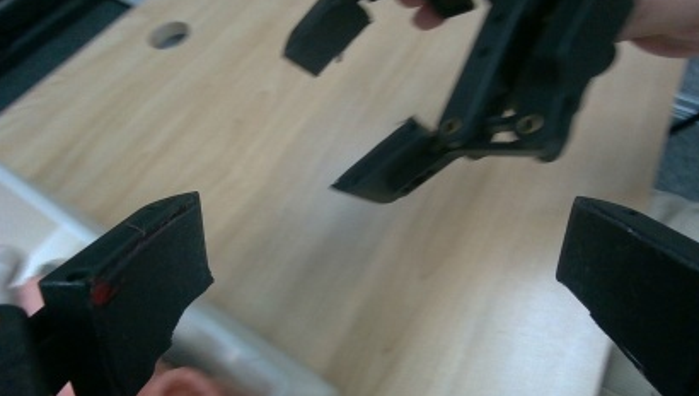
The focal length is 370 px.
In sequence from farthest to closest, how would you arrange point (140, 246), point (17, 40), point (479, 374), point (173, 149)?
point (17, 40) > point (173, 149) > point (479, 374) > point (140, 246)

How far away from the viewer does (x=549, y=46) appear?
99 mm

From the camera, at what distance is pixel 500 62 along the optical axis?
109 millimetres

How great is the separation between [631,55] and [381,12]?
0.26 m

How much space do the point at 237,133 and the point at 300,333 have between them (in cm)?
19.8

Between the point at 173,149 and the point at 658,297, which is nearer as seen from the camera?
the point at 658,297

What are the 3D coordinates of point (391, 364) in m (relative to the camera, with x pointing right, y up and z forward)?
(0.028, -0.112, 0.248)

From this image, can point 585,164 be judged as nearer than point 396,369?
No

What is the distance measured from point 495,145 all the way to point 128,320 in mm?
101

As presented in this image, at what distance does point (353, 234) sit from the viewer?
296 millimetres

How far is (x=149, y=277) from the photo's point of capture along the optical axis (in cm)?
6.9

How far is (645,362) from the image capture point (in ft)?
0.23

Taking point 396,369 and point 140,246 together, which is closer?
point 140,246

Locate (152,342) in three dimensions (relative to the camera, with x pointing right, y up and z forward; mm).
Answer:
(-38, -28, 71)

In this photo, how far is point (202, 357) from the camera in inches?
9.89

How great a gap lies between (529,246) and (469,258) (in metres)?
0.05

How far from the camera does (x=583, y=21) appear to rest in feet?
0.32

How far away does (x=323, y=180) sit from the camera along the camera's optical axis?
1.059 feet

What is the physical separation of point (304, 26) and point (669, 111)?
0.34 meters

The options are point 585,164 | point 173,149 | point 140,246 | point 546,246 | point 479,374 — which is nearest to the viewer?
point 140,246

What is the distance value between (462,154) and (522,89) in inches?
1.03

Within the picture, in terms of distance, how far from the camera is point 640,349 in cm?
7.1

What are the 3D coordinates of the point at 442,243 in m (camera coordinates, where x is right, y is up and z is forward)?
(0.072, -0.035, 0.286)
